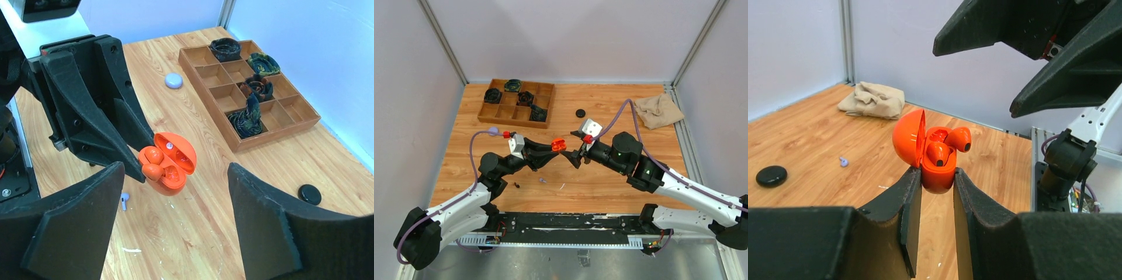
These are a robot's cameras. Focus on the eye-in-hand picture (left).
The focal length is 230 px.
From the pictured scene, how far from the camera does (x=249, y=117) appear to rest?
1.704 ft

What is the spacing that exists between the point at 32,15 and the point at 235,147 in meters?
0.44

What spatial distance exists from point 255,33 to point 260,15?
0.192ft

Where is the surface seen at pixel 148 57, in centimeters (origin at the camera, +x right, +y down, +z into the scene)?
(-11.1, -24.8, 69.2)

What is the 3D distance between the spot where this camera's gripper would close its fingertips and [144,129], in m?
0.07

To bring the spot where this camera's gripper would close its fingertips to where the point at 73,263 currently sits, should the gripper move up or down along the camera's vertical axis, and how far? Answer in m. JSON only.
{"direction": "down", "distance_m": 0.026}

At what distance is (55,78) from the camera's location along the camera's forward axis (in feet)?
0.55

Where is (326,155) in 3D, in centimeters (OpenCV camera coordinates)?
(36.5, 4.4, 58.3)

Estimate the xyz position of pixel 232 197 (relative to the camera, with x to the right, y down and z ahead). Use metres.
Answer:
(0.028, 0.036, 0.137)

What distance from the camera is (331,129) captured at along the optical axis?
651 millimetres

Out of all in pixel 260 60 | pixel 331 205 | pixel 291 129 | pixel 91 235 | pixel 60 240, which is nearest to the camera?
pixel 60 240

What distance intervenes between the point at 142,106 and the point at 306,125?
16.95 inches

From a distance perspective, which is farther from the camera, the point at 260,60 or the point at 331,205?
the point at 260,60

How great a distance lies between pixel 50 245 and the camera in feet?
0.22

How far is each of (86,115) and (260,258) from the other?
0.519ft

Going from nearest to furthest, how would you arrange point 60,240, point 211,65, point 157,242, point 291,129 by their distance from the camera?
point 60,240 < point 157,242 < point 291,129 < point 211,65

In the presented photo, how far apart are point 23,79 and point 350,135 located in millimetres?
733

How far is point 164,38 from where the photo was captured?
0.76 meters

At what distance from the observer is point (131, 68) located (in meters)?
0.65

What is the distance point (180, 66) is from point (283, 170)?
41.3 centimetres

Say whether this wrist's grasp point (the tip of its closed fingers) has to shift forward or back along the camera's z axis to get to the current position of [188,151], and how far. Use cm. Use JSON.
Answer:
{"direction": "forward", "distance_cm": 3.9}

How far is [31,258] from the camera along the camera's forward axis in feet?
0.20

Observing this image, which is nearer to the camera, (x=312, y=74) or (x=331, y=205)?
(x=331, y=205)

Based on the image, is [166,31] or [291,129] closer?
[291,129]

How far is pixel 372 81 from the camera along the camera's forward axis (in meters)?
0.53

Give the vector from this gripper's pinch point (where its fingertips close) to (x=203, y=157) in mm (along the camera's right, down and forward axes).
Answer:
(47, 25, 373)

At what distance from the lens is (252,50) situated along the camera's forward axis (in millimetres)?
745
